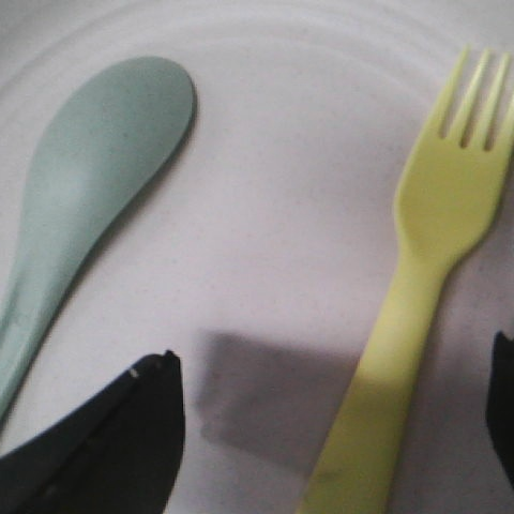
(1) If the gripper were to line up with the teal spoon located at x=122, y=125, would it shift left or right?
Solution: left
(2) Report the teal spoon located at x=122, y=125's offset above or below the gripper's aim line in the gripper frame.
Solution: up by 51 millimeters
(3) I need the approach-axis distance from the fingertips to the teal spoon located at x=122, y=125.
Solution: approximately 46 millimeters
